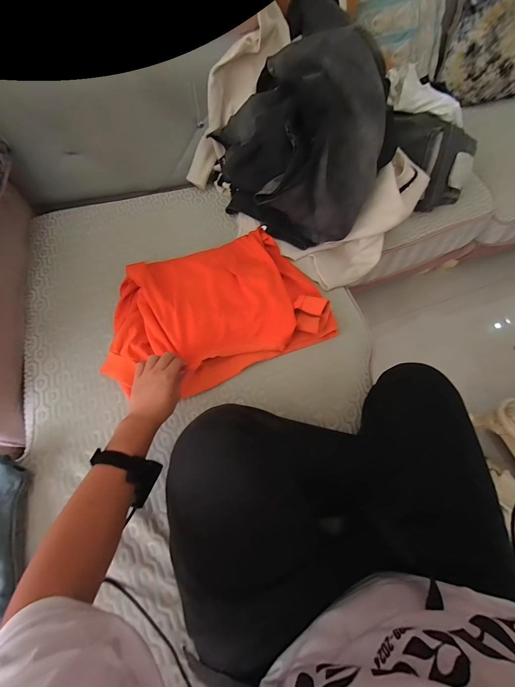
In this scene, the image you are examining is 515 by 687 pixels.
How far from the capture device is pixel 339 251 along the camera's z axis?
755 mm

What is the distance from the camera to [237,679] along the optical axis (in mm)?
302

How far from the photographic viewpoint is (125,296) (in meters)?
0.623

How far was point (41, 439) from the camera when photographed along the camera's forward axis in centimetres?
50.6

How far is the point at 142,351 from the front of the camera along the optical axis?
1.831 ft

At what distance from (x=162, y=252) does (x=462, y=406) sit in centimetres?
74.7

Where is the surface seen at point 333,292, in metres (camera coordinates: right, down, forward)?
(0.181, -0.122, 0.658)

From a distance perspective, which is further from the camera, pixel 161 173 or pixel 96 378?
pixel 161 173

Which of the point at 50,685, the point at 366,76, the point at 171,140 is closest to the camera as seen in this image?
the point at 50,685

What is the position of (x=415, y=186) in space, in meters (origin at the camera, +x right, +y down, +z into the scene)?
(0.370, -0.369, 0.644)

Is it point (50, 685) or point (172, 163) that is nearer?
point (50, 685)

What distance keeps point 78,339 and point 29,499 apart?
29.9 cm

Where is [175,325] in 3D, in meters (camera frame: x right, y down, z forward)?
(-0.173, -0.038, 0.576)

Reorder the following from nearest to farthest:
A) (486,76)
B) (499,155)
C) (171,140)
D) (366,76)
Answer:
1. (366,76)
2. (171,140)
3. (486,76)
4. (499,155)

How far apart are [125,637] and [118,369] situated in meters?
0.390

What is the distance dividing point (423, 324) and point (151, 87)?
1307 millimetres

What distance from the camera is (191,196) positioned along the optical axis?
80.2cm

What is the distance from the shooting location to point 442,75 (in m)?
0.961

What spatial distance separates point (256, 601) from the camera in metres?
0.334

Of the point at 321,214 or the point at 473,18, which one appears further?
the point at 473,18

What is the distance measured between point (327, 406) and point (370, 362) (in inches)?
6.38

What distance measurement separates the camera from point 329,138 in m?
0.526

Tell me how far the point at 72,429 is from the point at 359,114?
0.812m
